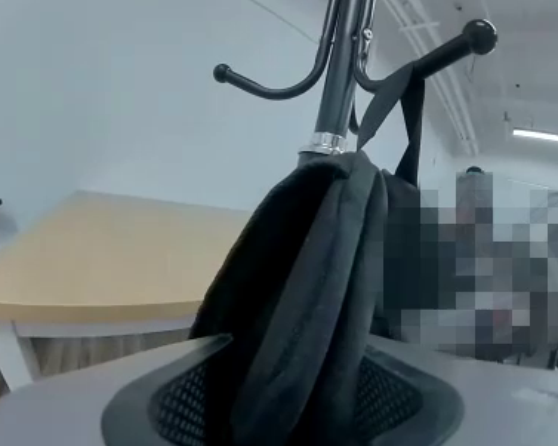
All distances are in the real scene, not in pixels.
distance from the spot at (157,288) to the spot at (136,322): 6.5 cm.
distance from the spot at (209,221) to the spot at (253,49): 111.0 cm.
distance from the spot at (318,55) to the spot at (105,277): 42.2 cm.
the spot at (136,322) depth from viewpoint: 26.1 cm.
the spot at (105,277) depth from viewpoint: 29.7 cm.
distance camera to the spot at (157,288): 31.5 cm.
